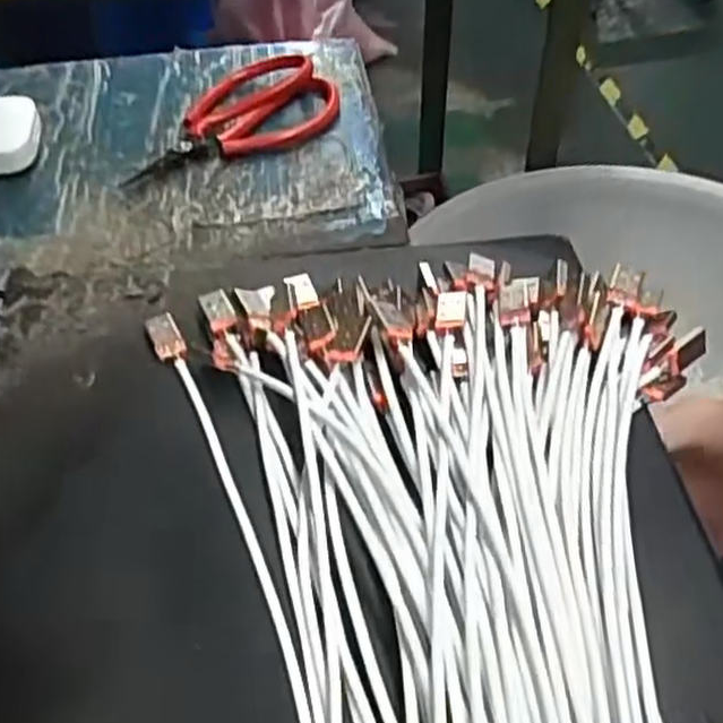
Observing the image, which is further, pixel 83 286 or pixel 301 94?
pixel 301 94

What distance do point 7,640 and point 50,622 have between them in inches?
0.55

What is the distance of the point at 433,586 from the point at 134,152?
290 mm

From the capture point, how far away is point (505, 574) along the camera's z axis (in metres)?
0.252

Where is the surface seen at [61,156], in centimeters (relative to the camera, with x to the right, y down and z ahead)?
(-15.6, -10.7, 43.8)

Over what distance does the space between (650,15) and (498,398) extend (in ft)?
6.570

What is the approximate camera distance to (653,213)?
95.2cm

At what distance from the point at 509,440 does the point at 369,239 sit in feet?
0.453

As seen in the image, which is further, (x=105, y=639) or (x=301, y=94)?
(x=301, y=94)

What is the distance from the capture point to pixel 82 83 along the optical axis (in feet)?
1.580

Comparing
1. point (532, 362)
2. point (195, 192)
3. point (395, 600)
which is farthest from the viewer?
point (195, 192)

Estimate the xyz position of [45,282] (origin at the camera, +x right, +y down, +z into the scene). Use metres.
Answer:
(-0.142, -0.035, 0.375)

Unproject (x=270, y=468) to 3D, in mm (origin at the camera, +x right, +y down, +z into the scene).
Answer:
(-33, 39, 304)

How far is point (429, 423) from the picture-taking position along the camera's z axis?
296 millimetres

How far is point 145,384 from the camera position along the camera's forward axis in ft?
1.102

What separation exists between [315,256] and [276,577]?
160mm

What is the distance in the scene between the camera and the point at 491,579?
0.825 ft

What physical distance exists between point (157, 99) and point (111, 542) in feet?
0.896

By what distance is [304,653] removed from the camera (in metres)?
0.260

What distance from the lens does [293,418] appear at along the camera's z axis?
1.012ft

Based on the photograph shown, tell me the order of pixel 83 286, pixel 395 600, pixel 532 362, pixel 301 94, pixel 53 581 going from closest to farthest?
pixel 395 600 → pixel 53 581 → pixel 532 362 → pixel 83 286 → pixel 301 94

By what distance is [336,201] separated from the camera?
1.340ft

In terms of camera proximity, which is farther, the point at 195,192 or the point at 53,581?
the point at 195,192
